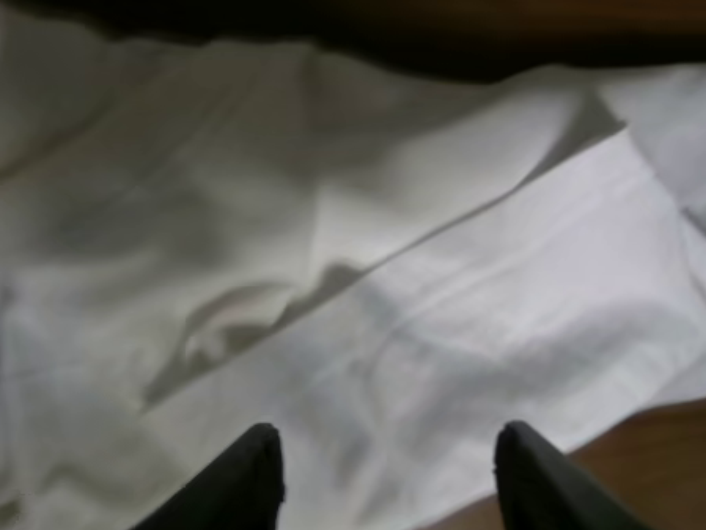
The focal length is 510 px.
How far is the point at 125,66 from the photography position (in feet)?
0.467

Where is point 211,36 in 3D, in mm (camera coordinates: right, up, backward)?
(-40, 64, -147)

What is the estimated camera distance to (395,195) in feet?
0.525

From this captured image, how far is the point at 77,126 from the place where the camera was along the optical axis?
14.2 centimetres

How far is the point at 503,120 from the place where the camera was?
160 millimetres

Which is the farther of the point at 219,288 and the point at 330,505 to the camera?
the point at 330,505

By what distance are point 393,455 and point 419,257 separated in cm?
7.7

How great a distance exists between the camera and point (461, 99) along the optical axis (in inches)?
6.30

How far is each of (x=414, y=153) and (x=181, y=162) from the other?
0.068 m

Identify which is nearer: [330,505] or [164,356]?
[164,356]

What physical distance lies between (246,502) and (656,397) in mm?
217

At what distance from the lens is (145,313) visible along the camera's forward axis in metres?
0.154

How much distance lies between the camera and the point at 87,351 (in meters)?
0.155

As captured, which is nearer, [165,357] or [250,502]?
[250,502]

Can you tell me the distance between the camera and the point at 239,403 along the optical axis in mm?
173

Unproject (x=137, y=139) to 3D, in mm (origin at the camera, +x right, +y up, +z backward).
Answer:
(-60, 35, -146)

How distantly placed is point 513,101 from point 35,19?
0.134 meters

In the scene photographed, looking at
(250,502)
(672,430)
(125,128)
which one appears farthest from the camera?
(672,430)

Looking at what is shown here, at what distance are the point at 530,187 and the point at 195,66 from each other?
0.359 feet

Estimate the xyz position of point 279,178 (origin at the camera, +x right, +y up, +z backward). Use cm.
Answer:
(-2.2, 2.6, -15.4)

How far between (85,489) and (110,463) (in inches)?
0.45

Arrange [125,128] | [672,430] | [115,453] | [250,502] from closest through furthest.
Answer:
[250,502], [125,128], [115,453], [672,430]

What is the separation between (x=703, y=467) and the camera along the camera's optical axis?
0.250m
